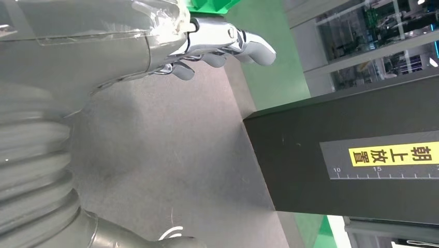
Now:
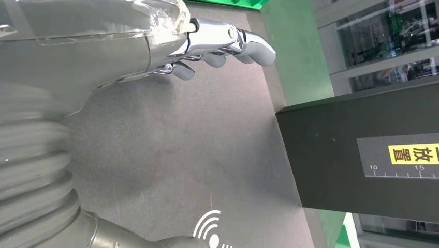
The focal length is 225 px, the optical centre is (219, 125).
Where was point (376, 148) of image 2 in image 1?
[337, 151]
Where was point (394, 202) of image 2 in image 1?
[358, 203]
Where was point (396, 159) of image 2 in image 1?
[356, 161]
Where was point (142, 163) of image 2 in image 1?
[88, 188]
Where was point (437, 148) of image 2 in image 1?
[391, 149]
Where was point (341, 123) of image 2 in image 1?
[304, 128]
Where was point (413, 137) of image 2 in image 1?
[370, 139]
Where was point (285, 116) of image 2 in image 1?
[252, 122]
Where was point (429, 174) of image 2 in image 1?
[386, 174]
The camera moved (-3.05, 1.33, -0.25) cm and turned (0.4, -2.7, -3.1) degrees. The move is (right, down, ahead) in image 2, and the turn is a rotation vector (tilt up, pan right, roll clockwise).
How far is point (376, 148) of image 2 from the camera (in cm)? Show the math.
Match in image 1: (337, 151)
Lens distortion: small
Without the rotation = (337, 151) rotated by (-0.4, 2.7, 3.1) degrees = (349, 160)
Shift in x = 349 − 376 = -27 px
Pixels from centre = 349 − 219 = 130 px
Depth = (focal length × move right − pixels from centre × move ahead) / shift = (225 × (-3.05) − 130 × (-0.25)) / (-27) = (-686.25 − (-32.5)) / (-27) = -653.75 / (-27) = 24.2 cm
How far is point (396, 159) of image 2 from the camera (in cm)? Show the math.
Match in image 1: (356, 161)
Lens distortion: small
Without the rotation = (356, 161) rotated by (-0.4, 2.7, 3.1) degrees = (369, 172)
Shift in x = 369 − 396 = -27 px
Pixels from centre = 369 − 219 = 150 px
Depth = (focal length × move right − pixels from centre × move ahead) / shift = (225 × (-3.05) − 150 × (-0.25)) / (-27) = (-686.25 − (-37.5)) / (-27) = -648.75 / (-27) = 24.0 cm
